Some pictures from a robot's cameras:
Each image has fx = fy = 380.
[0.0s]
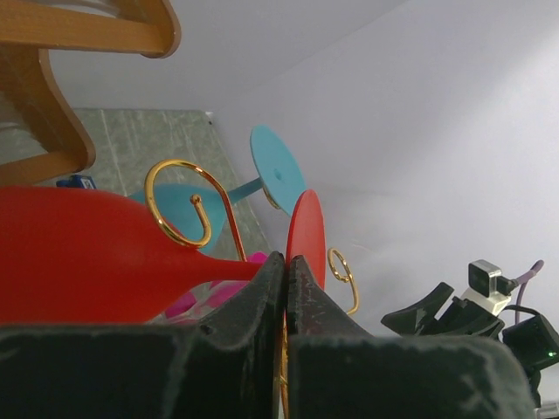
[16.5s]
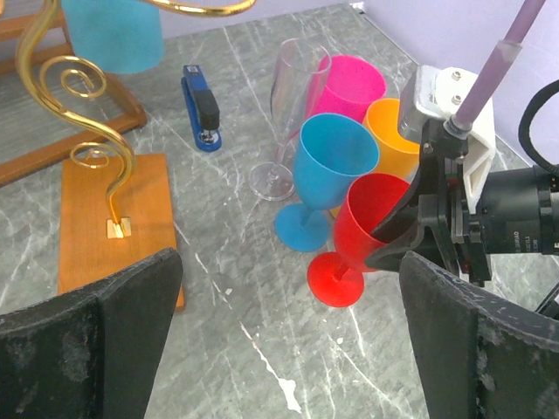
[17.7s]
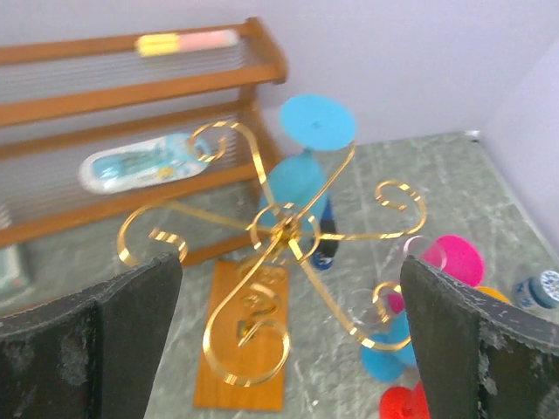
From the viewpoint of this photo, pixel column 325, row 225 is 64 cm away.
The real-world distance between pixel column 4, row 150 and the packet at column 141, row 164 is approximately 17 cm.
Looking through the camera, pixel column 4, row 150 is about 50 cm away.
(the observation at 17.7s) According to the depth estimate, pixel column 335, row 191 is 75 cm from the camera.
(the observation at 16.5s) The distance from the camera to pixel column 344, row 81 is 48 cm.
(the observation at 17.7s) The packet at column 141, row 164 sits 52 cm from the camera.
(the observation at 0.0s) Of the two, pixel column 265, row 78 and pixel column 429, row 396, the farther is pixel column 265, row 78.
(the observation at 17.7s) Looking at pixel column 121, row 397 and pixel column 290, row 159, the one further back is pixel column 290, row 159.
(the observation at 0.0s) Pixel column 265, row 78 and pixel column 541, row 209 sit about 68 cm from each other.
